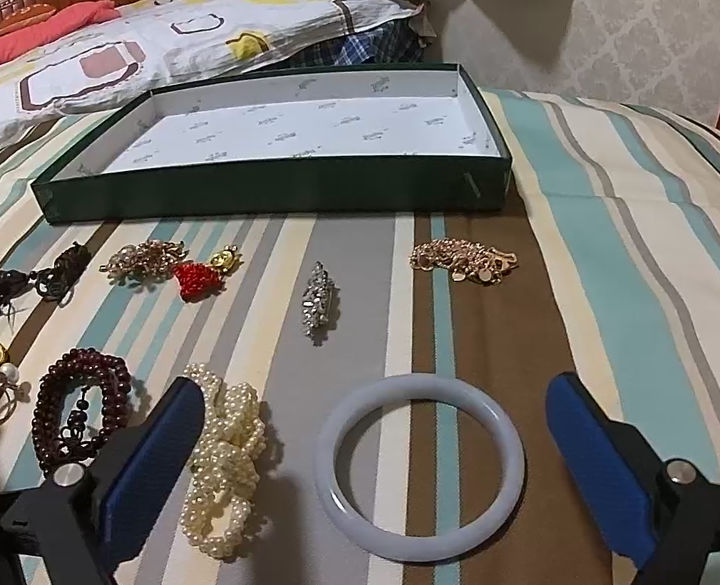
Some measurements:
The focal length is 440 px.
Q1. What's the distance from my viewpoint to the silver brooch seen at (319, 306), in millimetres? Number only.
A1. 186

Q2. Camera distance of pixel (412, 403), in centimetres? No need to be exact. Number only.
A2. 16

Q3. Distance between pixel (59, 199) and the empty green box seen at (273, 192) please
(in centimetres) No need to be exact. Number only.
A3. 17

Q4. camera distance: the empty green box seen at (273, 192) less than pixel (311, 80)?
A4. yes

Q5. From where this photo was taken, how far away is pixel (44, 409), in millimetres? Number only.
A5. 147

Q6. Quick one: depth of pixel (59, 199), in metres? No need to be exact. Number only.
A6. 0.25

